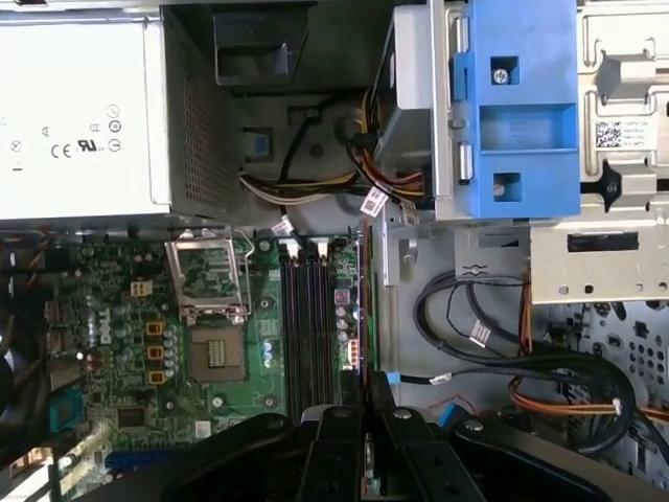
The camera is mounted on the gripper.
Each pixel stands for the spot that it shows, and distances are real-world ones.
Operator: Checking: how far is the spot at <402, 71> from the spot at <154, 393>? No need to be exact. Write numbers in words.
Robot: Twenty-eight centimetres.
Operator: Checking: how far is the spot at <195, 134> from the spot at <54, 416>? No need to be exact. Write numbers in words.
Robot: Twenty-three centimetres.
Operator: Checking: how far is the spot at <570, 18> from the spot at <528, 312>? No need to be exact. Write numbers in words.
Robot: Seventeen centimetres.
Operator: How far back from the lens is the spot at <402, 71>? No need to be exact. Write numbers in words.
Robot: Sixteen centimetres.
Operator: Depth of the spot at <195, 134> from the viewer? No need to be exact. Write numbers in words.
Robot: Twenty centimetres.
